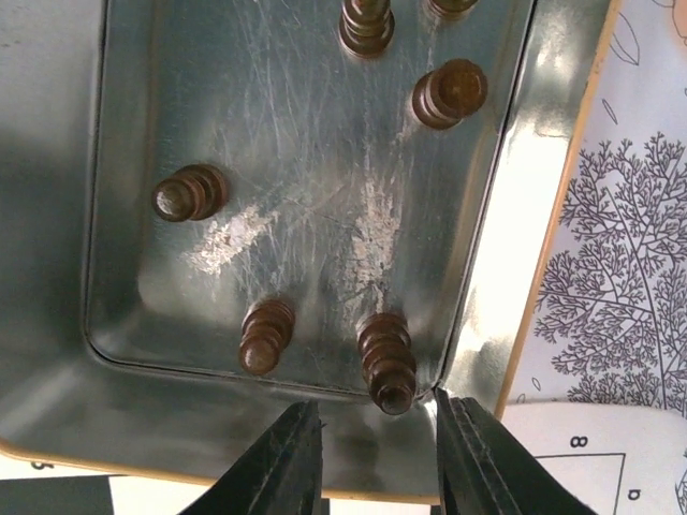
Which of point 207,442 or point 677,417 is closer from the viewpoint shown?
point 207,442

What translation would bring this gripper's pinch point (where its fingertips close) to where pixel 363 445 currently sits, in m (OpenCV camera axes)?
(-0.004, 0.020, 0.039)

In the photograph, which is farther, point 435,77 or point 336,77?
point 336,77

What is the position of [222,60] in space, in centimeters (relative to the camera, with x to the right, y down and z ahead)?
(-3.3, -5.5, 13.2)

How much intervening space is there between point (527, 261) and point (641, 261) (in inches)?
2.85

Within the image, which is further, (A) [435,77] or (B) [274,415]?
(B) [274,415]

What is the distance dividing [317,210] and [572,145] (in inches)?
2.94

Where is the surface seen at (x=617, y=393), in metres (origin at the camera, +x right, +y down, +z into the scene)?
(0.101, 0.050, 0.161)

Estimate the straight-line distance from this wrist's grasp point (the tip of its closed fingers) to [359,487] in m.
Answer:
0.03

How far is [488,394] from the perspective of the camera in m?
0.12

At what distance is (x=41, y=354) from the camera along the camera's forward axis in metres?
0.12

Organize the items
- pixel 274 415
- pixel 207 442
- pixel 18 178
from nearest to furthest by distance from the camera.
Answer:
pixel 18 178
pixel 207 442
pixel 274 415

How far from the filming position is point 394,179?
140 mm

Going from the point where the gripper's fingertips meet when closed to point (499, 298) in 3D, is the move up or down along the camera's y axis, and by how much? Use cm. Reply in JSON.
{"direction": "up", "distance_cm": 2.4}

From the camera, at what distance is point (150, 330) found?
5.84 inches

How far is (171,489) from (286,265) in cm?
9.0

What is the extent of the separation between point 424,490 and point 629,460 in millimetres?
102

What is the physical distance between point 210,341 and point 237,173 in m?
0.05

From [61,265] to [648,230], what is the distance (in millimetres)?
179

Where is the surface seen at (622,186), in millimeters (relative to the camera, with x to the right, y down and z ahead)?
(91, -23, 144)

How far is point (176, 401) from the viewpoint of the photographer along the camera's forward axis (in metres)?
0.14

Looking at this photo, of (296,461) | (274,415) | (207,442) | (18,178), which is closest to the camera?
(296,461)

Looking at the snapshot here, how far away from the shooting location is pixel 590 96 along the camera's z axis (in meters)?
0.09

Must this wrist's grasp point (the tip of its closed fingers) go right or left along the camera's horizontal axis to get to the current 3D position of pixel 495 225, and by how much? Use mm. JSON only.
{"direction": "right", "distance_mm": 36}

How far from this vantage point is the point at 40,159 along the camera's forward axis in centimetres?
11.1

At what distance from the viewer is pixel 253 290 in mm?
147

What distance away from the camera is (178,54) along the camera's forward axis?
0.430 feet
